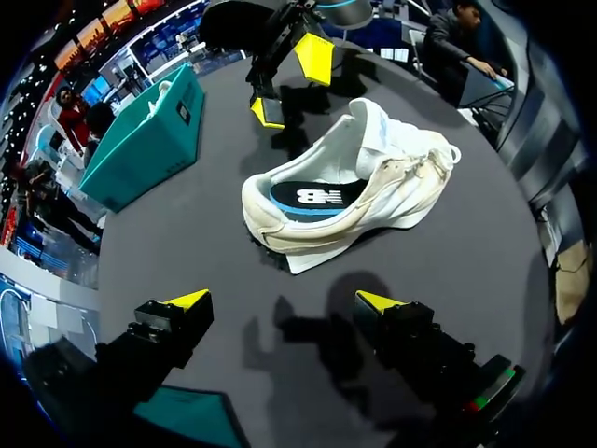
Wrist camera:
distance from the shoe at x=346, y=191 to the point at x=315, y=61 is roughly 12.8cm
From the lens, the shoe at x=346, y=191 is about 19.2cm away.
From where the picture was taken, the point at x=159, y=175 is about 33.8cm away.
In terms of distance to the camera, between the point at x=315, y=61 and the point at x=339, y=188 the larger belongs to the point at x=339, y=188.
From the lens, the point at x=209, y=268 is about 25.4cm away.
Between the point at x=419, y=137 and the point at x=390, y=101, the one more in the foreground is the point at x=419, y=137.
